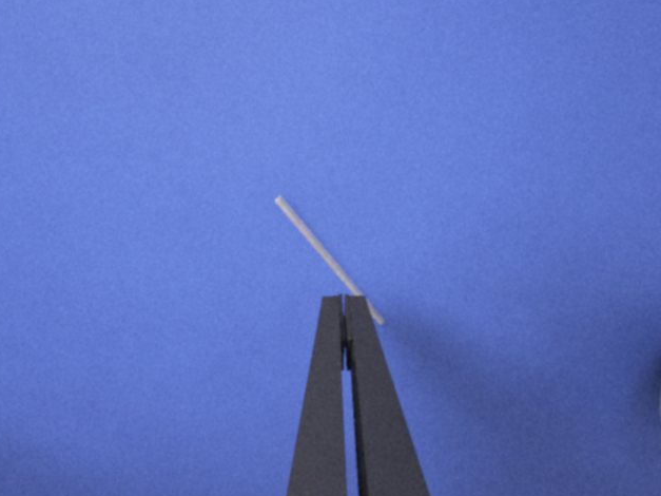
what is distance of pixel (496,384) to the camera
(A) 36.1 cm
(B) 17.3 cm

(B) 17.3 cm

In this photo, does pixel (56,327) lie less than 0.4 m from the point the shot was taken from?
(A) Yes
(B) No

(A) Yes

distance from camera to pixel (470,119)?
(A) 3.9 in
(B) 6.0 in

(A) 3.9 in

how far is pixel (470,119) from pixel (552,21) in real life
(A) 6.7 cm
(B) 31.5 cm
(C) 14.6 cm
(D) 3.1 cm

(D) 3.1 cm

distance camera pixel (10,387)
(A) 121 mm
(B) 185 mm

(B) 185 mm

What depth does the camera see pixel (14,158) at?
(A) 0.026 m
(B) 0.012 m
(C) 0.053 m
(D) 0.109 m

(D) 0.109 m

